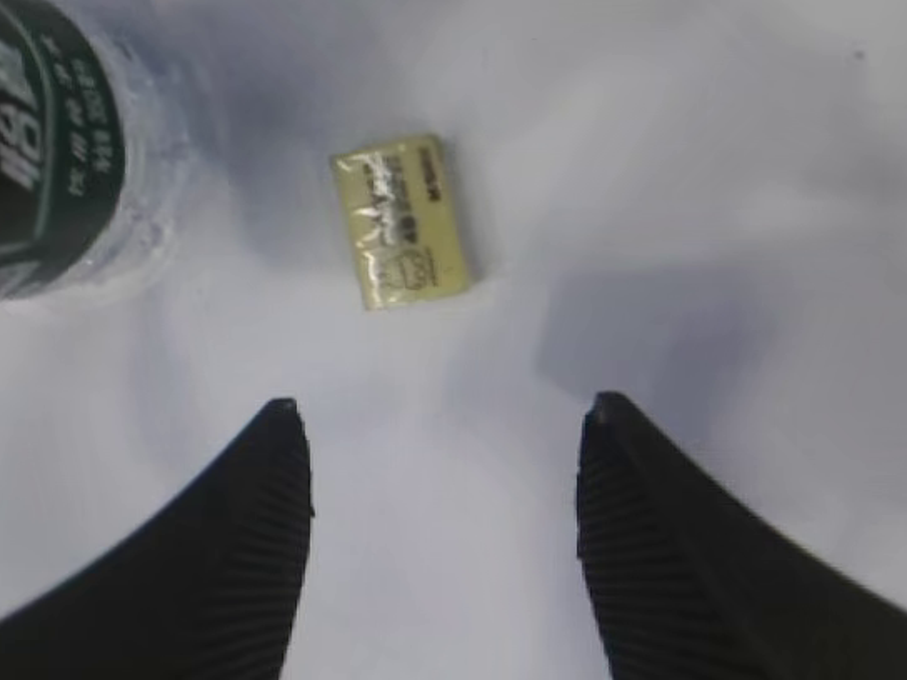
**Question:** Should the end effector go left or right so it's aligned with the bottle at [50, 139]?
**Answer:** left

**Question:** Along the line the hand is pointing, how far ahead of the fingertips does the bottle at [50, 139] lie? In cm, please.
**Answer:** 2.6 cm

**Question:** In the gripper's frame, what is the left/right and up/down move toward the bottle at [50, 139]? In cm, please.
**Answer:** 6.0 cm to the left, 3.6 cm up

